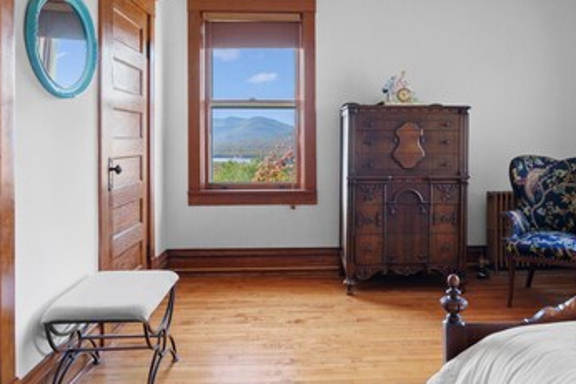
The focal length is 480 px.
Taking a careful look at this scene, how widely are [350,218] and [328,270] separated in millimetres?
772

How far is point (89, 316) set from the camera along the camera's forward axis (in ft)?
6.96

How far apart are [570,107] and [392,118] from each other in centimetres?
191

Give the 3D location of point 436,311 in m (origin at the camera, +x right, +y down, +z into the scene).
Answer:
(1.02, 0.80, 3.35)

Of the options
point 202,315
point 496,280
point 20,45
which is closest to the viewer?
point 20,45

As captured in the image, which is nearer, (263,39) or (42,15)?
(42,15)

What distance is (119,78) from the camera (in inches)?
119

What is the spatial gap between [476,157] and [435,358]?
2.22 m

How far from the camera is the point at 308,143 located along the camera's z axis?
426 centimetres

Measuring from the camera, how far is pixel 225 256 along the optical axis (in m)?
4.37

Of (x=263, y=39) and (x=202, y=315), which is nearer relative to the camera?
(x=202, y=315)

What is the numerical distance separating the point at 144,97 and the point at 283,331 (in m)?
1.92

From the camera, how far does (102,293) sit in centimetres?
228

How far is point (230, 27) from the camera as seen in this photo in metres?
4.18

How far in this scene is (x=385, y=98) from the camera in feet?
13.0

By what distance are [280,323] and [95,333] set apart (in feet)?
3.56

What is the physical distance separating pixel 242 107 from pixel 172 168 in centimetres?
81

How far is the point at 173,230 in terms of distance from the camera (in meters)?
4.36

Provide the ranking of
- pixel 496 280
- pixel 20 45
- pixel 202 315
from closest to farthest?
1. pixel 20 45
2. pixel 202 315
3. pixel 496 280

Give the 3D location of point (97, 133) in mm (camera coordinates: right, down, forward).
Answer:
(-1035, -331, 2708)

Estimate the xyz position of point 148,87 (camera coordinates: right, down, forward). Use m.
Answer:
(-1.04, -0.81, 3.68)

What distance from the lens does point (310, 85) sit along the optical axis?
4.20 m
